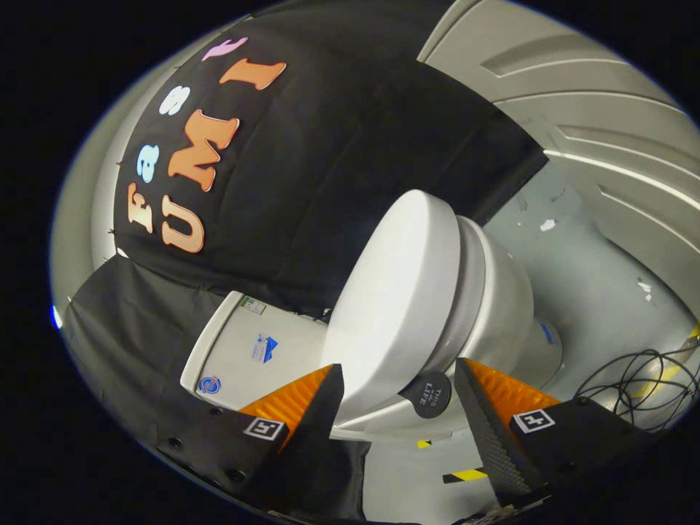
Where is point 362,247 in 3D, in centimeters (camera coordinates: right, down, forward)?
(5.8, -8.5, 118.2)

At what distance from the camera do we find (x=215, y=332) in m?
0.510

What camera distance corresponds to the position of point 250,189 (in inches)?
39.91

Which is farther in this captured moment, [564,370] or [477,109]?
[477,109]

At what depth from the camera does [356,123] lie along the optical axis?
80.0cm

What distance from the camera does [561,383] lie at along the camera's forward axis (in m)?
0.317

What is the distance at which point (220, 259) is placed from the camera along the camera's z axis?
131.2 cm

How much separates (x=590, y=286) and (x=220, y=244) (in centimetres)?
163.2

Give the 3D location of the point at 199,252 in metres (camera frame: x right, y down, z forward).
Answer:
(-0.969, -0.082, 1.298)

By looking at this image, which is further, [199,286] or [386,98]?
[199,286]

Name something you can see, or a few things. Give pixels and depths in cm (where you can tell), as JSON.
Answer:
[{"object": "squarish tank", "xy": [243, 350], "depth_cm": 51.2}, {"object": "round dark tag", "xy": [428, 394]}]

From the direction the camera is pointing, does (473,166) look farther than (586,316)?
Yes

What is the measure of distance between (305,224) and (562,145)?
1.050m

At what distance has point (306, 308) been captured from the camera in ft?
4.866

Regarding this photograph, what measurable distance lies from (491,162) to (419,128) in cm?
35.2

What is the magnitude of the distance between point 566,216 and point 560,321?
40.9 centimetres

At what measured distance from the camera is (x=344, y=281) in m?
1.348

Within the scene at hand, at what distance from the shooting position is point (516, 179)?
806 millimetres
